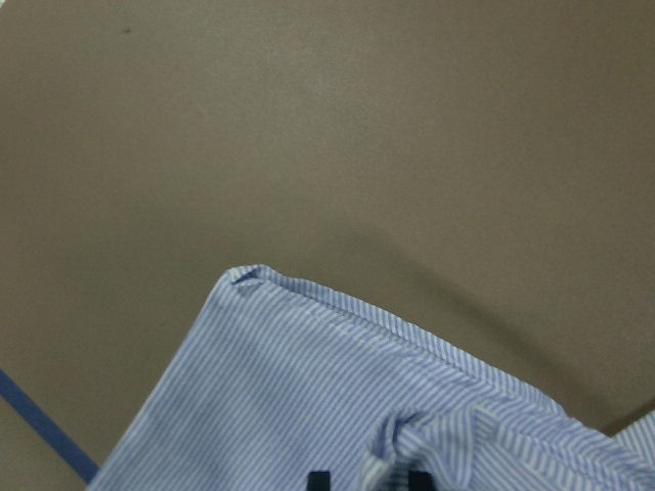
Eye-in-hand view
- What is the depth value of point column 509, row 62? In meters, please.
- Roughly 0.215 m.
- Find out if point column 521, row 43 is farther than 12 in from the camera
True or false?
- False.
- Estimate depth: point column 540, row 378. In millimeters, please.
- Roughly 193 mm.
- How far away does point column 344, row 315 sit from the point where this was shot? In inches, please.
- Roughly 8.0 in.
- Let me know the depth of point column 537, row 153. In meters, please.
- Roughly 0.203 m.
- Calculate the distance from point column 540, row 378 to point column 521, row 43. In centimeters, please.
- Roughly 14.8 cm.
